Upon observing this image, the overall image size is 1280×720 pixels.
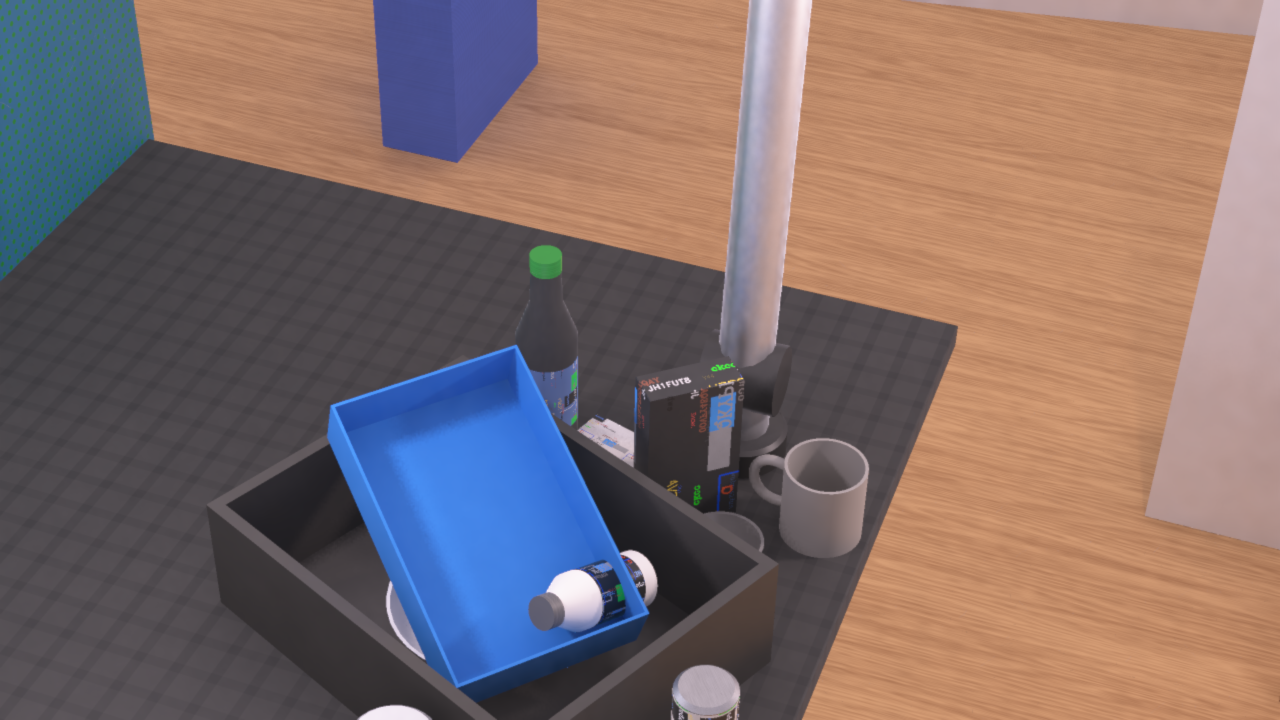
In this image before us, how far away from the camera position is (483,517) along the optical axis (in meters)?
1.813

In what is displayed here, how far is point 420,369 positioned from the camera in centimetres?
215.7

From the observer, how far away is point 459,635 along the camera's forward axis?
5.761ft

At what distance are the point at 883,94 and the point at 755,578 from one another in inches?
108.58

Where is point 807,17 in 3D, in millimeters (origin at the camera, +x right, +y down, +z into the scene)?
(144, -295, 1793)

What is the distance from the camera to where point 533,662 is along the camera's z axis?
1.707 metres

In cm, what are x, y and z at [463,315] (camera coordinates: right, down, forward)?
(-18.9, -4.8, 223.1)

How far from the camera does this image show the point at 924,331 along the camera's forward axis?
222.4 centimetres

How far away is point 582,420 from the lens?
6.884 ft

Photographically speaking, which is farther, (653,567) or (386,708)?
(653,567)

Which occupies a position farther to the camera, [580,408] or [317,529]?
[580,408]

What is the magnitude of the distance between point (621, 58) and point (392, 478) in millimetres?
2769

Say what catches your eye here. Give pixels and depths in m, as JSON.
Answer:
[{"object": "bin", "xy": [478, 519], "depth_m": 1.811}]

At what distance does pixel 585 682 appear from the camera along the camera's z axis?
181.7cm

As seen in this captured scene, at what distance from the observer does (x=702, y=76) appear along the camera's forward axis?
442.3cm

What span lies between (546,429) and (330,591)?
0.779 feet

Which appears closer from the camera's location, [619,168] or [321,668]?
[321,668]

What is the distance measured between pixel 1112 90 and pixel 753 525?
2.716m
